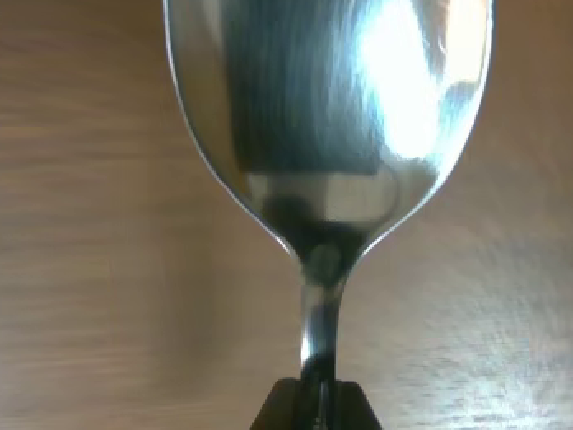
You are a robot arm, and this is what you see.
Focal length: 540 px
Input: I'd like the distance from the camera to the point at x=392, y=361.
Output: 181 mm
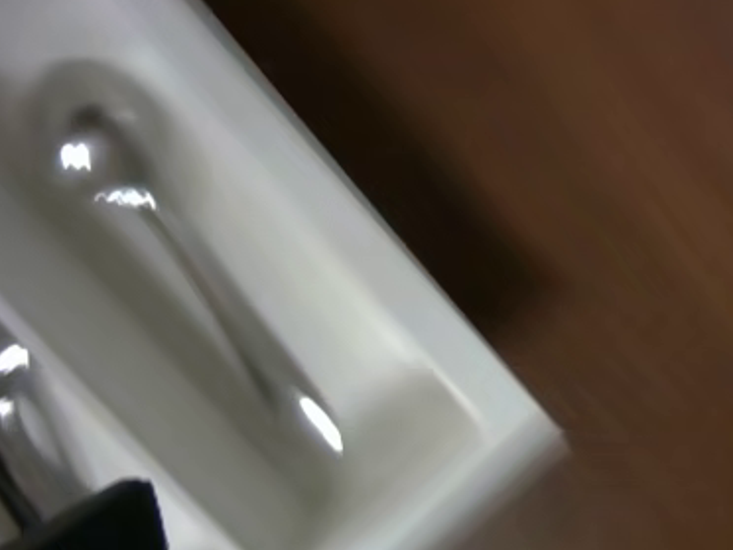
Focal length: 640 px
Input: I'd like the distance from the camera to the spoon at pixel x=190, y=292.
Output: 279 mm
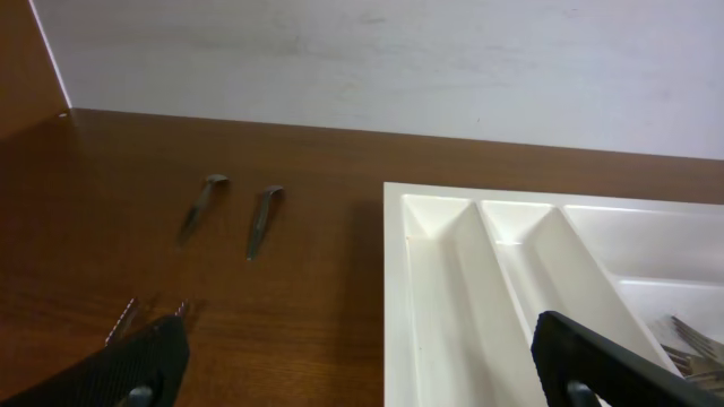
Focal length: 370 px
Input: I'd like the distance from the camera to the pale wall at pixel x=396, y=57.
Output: 558 mm
